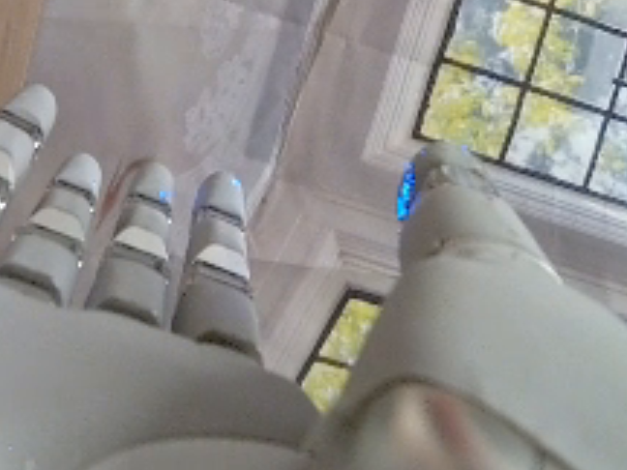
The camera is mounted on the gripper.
The spot at [343, 248] is how far from the camera?

Around 503mm.

The spot at [361, 97] is how far from the camera?

Around 487mm.

The spot at [268, 294] is how far from the camera?

Around 493mm.

The spot at [483, 117] is how far from the camera?

Around 513mm.

The spot at [175, 30] is how far from the camera?

Around 451mm.

